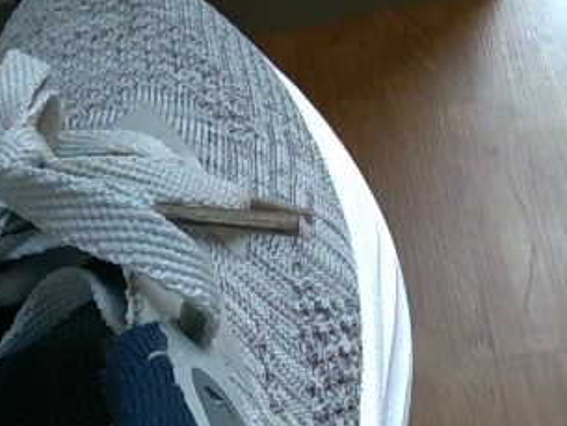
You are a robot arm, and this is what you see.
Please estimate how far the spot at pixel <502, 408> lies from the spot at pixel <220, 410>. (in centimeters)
Approx. 47.9 centimeters.
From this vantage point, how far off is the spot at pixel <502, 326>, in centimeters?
Approx. 54.5 centimeters.
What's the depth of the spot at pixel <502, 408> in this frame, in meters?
Approx. 0.519 meters.
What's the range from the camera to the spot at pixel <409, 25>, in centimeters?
Approx. 69.1 centimeters.
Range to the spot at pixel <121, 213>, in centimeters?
Approx. 9.5 centimeters.
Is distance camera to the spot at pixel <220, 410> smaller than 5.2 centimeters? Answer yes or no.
No.
